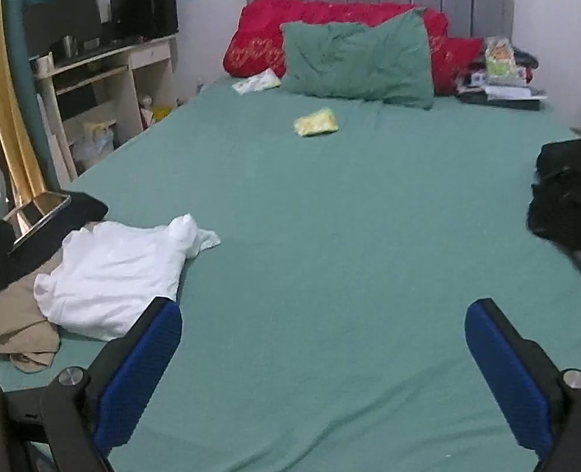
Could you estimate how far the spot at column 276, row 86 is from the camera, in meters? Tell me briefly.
Close to 1.433 m.
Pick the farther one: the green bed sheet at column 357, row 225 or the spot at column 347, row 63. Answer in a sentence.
The spot at column 347, row 63 sits farther back.
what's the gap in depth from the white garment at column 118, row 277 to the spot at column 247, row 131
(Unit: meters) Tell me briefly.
Looks like 0.549 m.
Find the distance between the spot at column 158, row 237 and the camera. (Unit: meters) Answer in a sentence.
That's 0.559 m.
